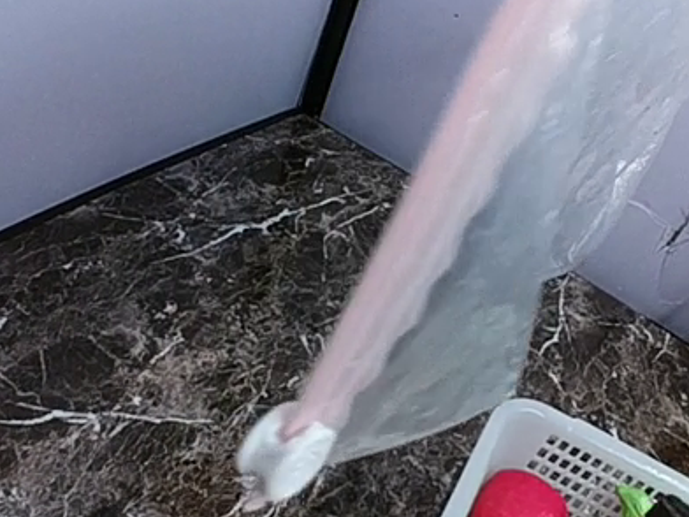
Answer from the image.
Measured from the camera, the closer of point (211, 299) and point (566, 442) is point (566, 442).
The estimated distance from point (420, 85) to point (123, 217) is 49.4 cm.
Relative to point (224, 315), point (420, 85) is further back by 32.8 cm.
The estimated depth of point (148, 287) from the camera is 55.1 cm.
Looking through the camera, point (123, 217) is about 61.5 cm away.
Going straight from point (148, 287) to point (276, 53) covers 43.8 cm.
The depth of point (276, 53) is 83.4 cm.
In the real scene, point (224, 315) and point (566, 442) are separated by 32.2 cm, point to point.
